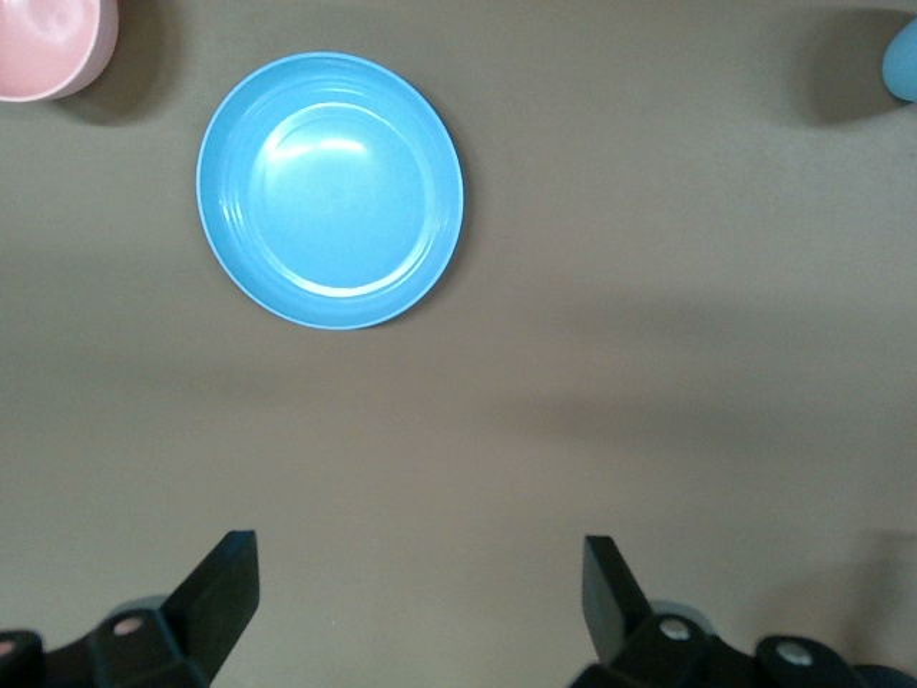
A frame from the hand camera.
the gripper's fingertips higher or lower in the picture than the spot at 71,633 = higher
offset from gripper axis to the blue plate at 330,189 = left: 8.8 centimetres, up: 14.9 centimetres
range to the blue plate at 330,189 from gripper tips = 33.2 centimetres
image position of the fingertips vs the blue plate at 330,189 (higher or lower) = lower
